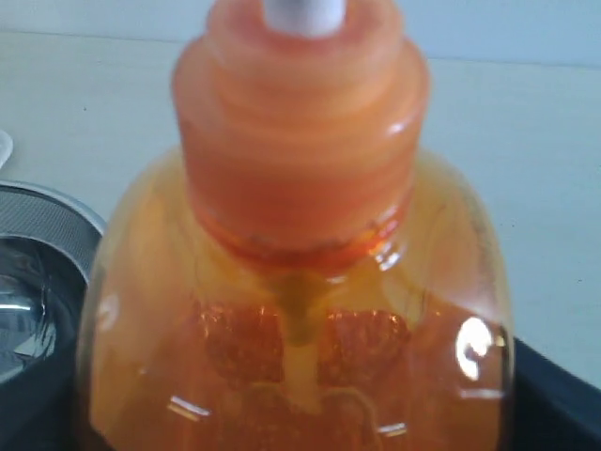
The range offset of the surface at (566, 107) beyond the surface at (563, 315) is sixteen centimetres.
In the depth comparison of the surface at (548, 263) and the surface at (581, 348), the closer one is the surface at (581, 348).
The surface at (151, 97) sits forty-eight centimetres from the camera.
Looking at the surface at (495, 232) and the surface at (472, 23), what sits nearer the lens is the surface at (495, 232).
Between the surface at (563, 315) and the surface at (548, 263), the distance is four centimetres.
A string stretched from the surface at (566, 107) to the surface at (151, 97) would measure forty-one centimetres.
